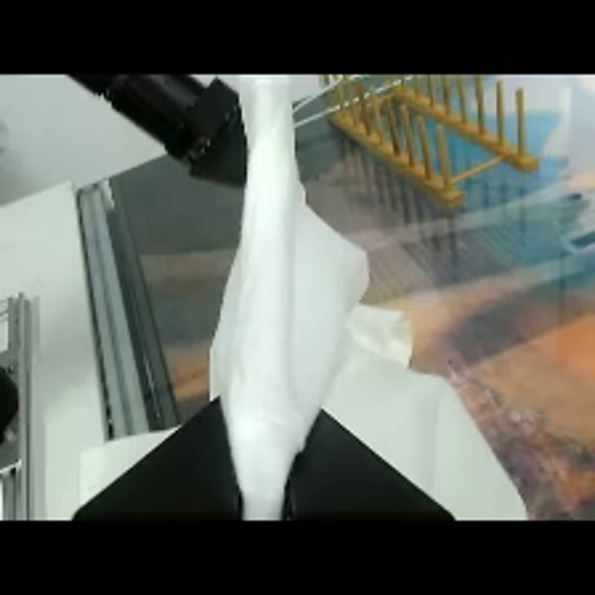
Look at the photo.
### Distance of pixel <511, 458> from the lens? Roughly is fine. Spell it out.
Four hundred fifty-six millimetres.

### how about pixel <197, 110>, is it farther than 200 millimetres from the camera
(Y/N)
Y.

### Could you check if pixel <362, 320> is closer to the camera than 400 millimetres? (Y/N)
N.

